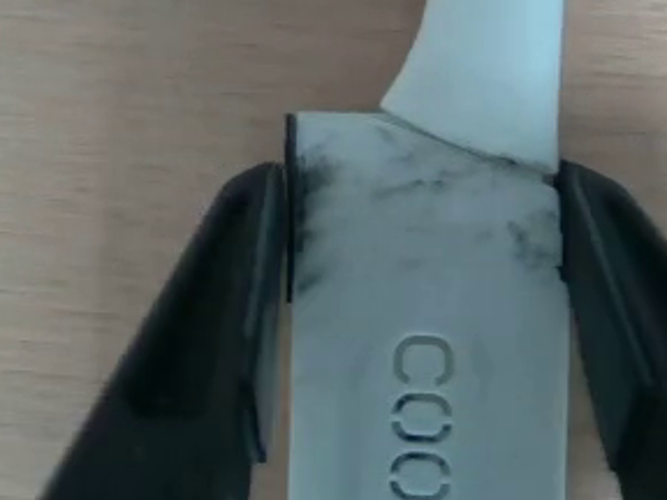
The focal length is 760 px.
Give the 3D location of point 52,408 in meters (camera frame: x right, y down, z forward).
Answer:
(-0.053, 0.030, 0.144)

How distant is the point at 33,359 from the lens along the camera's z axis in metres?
0.145

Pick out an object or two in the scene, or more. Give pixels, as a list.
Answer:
- knife (436, 332)

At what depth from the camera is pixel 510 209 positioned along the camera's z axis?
126 mm

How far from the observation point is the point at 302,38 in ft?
0.483

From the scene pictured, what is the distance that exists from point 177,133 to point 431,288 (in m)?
0.060

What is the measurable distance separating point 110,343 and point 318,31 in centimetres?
7.2

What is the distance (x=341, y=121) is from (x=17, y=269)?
0.069m

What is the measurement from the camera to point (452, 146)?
0.131 meters

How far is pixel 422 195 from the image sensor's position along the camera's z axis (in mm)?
128

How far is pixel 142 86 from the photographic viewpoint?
0.148m

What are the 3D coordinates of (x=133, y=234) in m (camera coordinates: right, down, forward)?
(-0.038, -0.003, 0.146)

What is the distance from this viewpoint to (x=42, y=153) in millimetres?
148

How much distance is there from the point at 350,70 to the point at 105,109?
4.9 centimetres

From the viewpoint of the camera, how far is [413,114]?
133 mm
